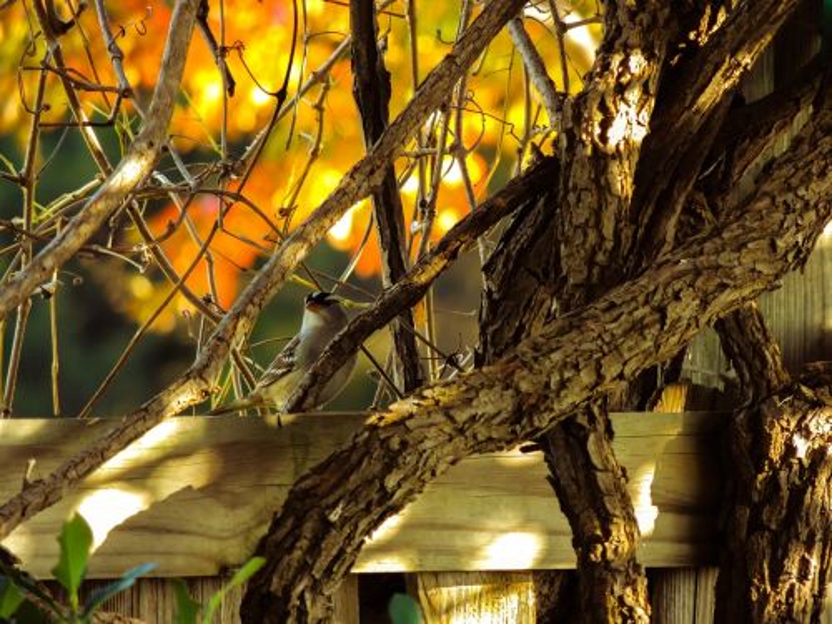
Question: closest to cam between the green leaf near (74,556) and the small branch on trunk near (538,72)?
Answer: The green leaf.

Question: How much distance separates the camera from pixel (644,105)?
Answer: 1.80 m.

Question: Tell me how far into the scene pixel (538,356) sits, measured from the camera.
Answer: 1.70 m.

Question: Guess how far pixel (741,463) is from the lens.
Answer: 1.85 m.

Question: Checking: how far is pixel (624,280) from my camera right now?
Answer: 1.78 m.

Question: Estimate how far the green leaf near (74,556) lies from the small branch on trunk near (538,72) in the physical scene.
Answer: 0.90 m.

